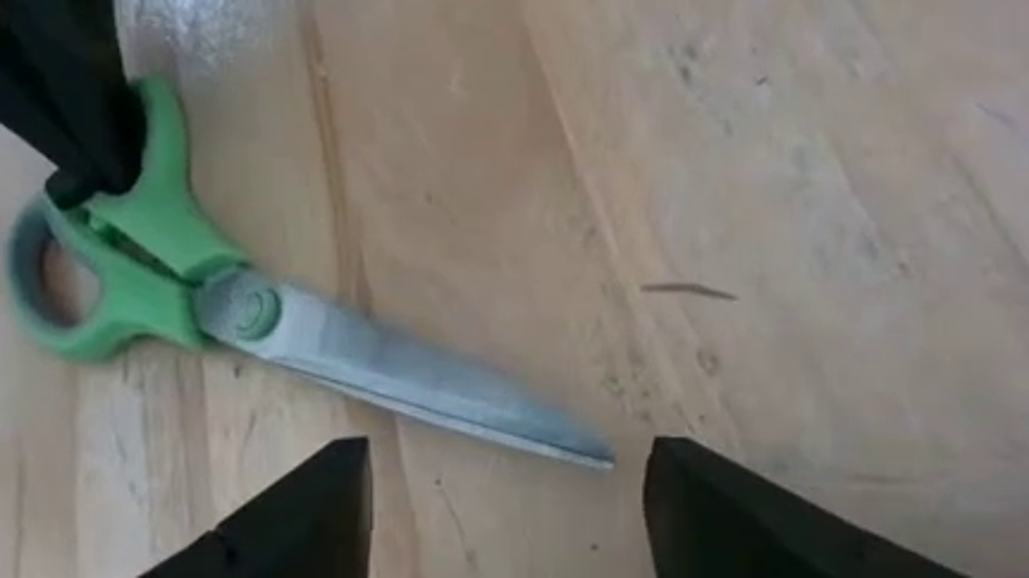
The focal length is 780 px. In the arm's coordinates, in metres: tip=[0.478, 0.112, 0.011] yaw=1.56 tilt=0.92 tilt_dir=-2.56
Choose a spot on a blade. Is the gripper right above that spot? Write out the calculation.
Blade: pixel (428, 390)
Going straight down, the gripper lands at: (571, 484)
Error right in the image ≈ -0.022 m
Error up in the image ≈ 0.018 m
Image right, in the arm's axes = (cos(yaw), sin(yaw)) = (cos(1.56), sin(1.56)) = (0.011, 1.000)
Image up, in the arm's axes = (-sin(yaw), cos(yaw)) = (-1.000, 0.011)
Move = error right × image right + error up × image up = -0.022 × (0.011, 1.000) + 0.018 × (-1.000, 0.011) = (-0.018, -0.022) m
Target = tip + move = (0.478, 0.112) + (-0.018, -0.022) = (0.460, 0.090) m
Length of the move = √((-0.018)² + (-0.022)²) = 0.028 m
Lined up (within 0.02 m)? 0.028 ≥ 0.02, so no
